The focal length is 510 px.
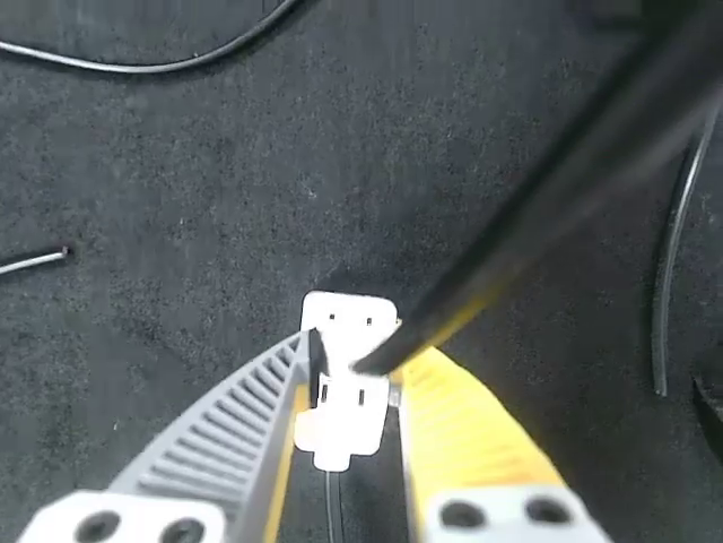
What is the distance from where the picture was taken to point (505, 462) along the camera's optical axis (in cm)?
8.6

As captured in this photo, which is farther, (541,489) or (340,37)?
(340,37)

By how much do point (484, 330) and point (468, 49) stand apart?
0.10m

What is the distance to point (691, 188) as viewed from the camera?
184mm

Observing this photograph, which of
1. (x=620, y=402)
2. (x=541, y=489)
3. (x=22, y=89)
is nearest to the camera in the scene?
(x=541, y=489)

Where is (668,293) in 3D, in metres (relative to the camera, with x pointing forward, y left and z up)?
(0.187, -0.115, -0.010)

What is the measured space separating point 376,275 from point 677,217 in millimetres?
110

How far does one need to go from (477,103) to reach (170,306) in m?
0.12

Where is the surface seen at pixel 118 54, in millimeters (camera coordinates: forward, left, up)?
(166, 75, 68)

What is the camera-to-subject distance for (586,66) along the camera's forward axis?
0.18 metres

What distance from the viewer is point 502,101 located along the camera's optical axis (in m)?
0.18

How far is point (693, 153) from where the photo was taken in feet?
0.60

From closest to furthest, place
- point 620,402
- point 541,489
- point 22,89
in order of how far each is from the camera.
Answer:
point 541,489 < point 22,89 < point 620,402

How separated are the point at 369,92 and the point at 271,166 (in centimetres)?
4.1

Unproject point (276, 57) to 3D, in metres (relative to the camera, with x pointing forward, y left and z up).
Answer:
(0.170, 0.024, 0.069)

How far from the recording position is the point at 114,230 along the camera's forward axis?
6.75 inches

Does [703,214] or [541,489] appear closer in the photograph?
[541,489]

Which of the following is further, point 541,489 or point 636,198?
point 636,198

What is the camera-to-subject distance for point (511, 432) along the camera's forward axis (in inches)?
3.66

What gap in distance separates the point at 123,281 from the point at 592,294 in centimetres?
16.4

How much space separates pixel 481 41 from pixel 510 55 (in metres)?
0.01

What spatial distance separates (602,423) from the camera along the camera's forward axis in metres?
0.19

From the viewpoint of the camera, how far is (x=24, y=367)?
0.17m
